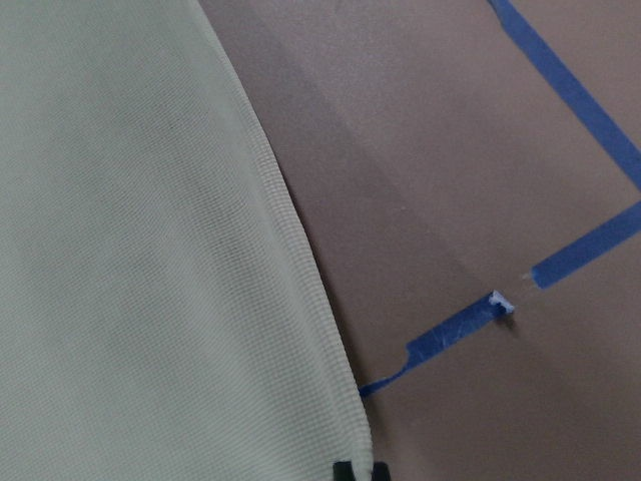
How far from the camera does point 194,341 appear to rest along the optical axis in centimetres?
21.0

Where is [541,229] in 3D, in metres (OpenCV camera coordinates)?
(0.090, -0.004, 0.189)

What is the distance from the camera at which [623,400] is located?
0.566ft

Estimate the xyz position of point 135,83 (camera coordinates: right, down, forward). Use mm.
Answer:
(-99, -83, 246)

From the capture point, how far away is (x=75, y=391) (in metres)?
0.224

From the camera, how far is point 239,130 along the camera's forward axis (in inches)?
8.84

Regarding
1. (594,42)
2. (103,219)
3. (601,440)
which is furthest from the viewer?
(103,219)

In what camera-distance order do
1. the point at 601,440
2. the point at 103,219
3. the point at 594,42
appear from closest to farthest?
the point at 601,440 < the point at 594,42 < the point at 103,219

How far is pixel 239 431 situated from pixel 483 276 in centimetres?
12.0

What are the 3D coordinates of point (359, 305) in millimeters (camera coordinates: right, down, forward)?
(16, 29, 202)

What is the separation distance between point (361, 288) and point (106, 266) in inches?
5.02

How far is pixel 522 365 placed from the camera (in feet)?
0.599

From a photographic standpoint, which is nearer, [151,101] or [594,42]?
[594,42]

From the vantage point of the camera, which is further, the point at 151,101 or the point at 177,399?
the point at 151,101

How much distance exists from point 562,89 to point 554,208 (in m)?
0.052

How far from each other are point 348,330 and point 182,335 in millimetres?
76

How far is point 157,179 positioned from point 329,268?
0.322 feet

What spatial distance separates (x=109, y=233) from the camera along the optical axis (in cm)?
23.3

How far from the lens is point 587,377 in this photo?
0.177 metres

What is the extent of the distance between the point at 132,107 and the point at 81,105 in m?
0.034

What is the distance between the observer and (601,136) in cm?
18.9

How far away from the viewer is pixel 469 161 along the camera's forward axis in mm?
201
